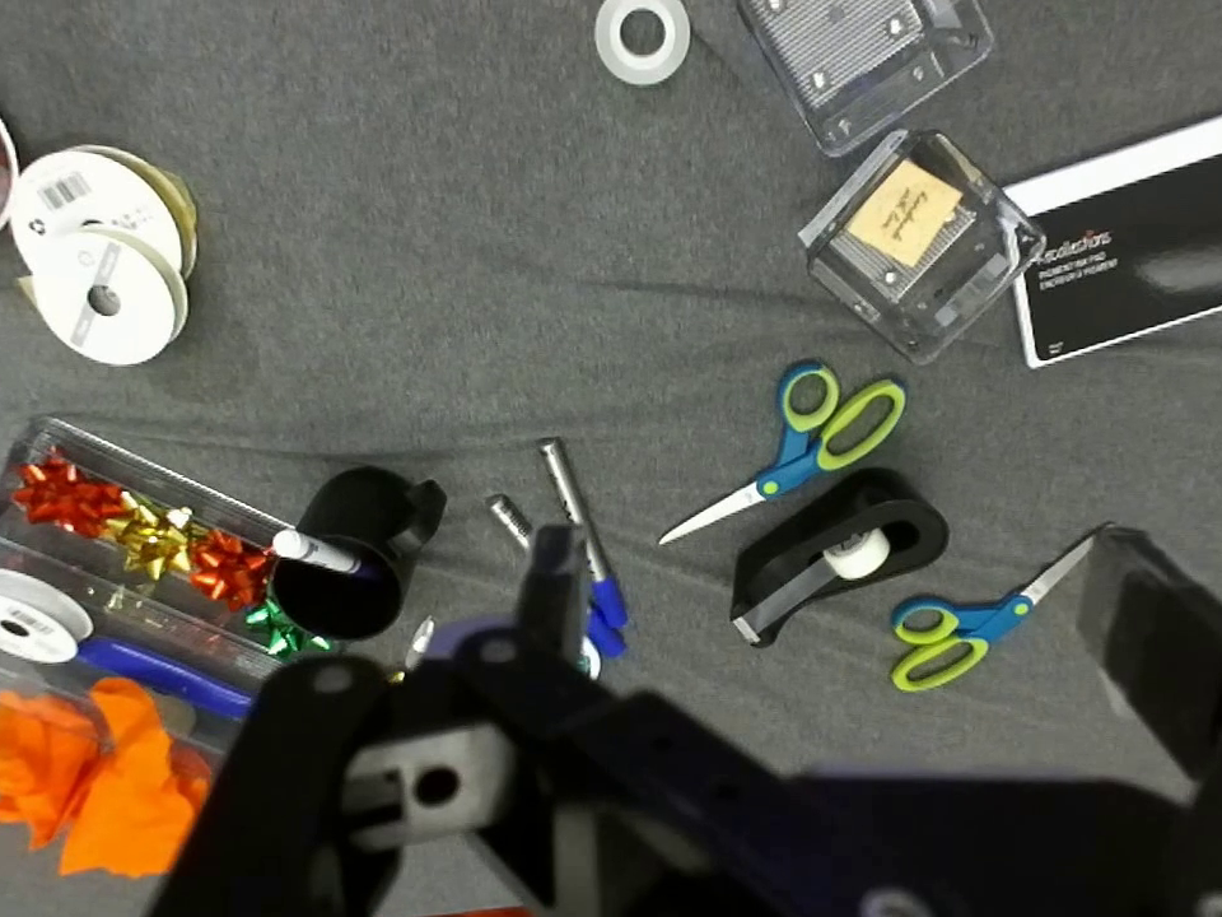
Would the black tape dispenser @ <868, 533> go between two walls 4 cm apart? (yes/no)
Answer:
no
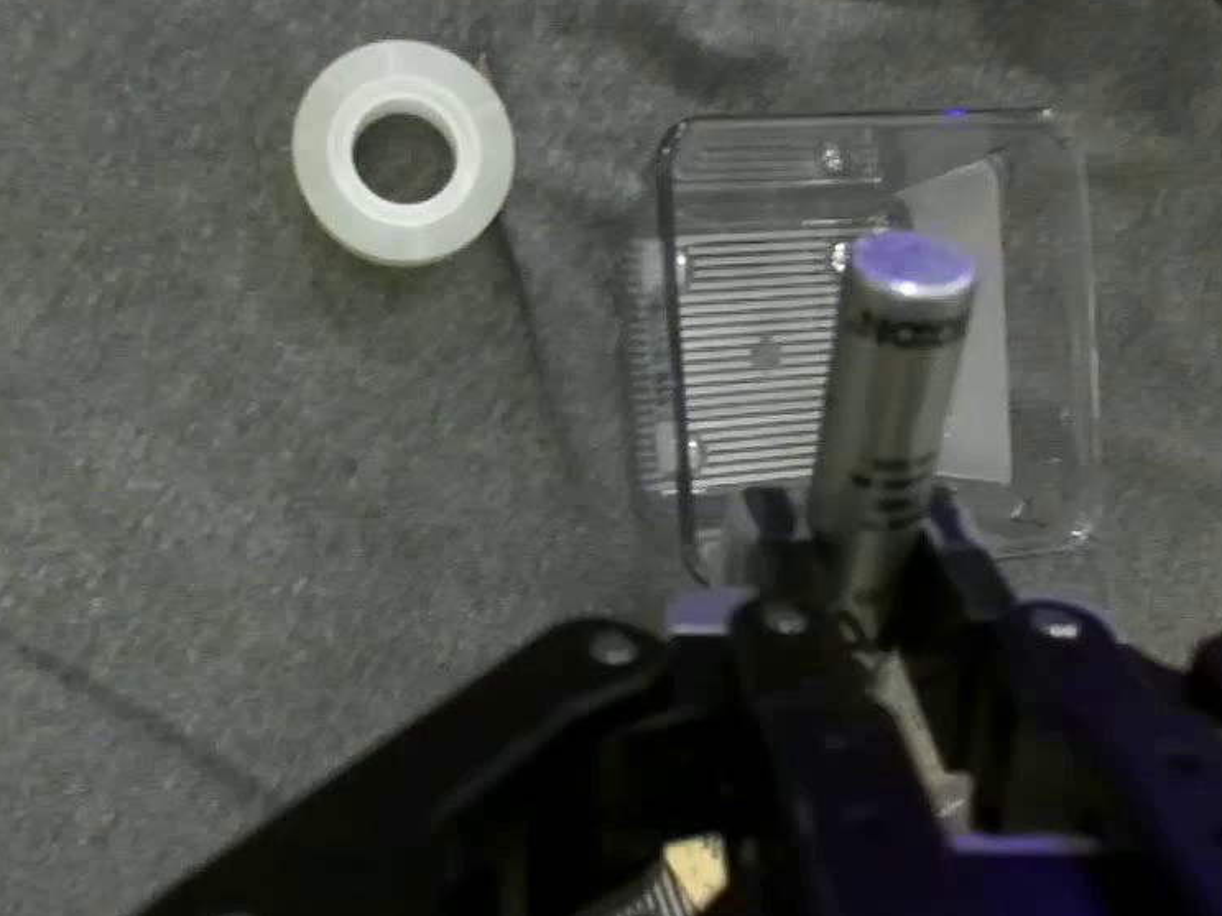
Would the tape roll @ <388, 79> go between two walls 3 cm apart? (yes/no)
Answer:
no
